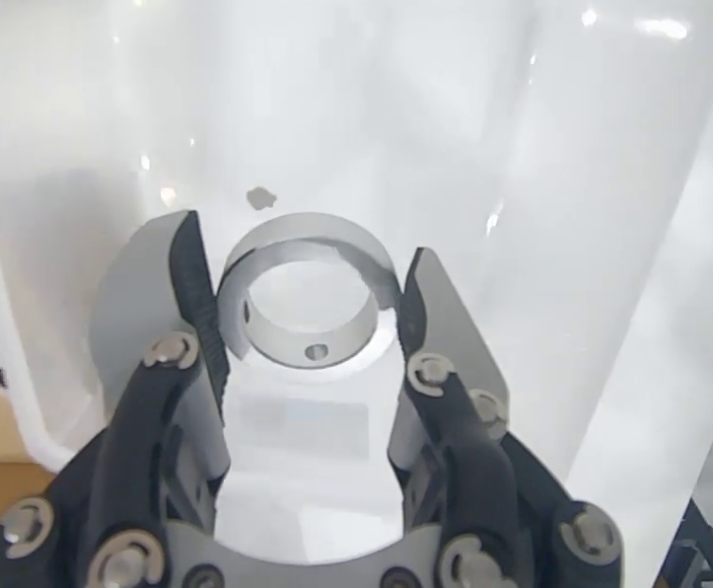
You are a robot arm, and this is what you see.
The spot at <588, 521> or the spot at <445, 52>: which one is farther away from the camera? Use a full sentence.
Between the spot at <588, 521> and the spot at <445, 52>, the more distant from the lens is the spot at <445, 52>.
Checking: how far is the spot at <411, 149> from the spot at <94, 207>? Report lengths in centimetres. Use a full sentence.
The 3D distance between the spot at <411, 149> and the spot at <94, 207> comes to 14.2 cm.
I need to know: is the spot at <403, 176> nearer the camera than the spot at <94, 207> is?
No.
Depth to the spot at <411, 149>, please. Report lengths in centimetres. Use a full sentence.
The image puts the spot at <411, 149> at a depth of 21.2 cm.
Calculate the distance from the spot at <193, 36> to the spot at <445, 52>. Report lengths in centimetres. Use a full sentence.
The direct distance between the spot at <193, 36> and the spot at <445, 52> works out to 10.5 cm.
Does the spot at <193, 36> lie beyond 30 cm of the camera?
No.
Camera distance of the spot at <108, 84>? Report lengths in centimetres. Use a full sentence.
From where the picture was taken, the spot at <108, 84> is about 18.7 cm away.
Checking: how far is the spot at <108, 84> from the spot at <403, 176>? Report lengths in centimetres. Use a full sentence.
The spot at <108, 84> and the spot at <403, 176> sit about 13.9 cm from each other.
